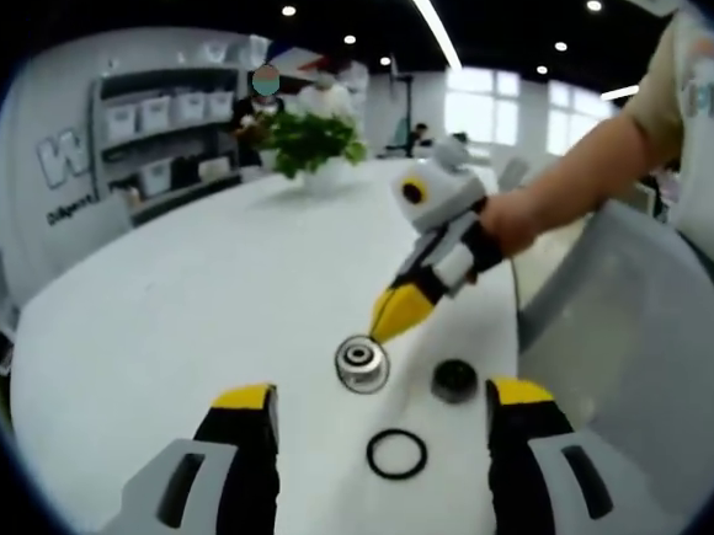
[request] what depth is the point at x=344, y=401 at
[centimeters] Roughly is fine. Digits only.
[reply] 21
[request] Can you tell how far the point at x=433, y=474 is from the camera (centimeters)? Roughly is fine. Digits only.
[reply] 14
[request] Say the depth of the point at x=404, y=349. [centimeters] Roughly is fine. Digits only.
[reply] 26
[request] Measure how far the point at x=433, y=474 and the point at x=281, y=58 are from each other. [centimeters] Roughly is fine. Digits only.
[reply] 398
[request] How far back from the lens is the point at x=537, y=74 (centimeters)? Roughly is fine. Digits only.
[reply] 293
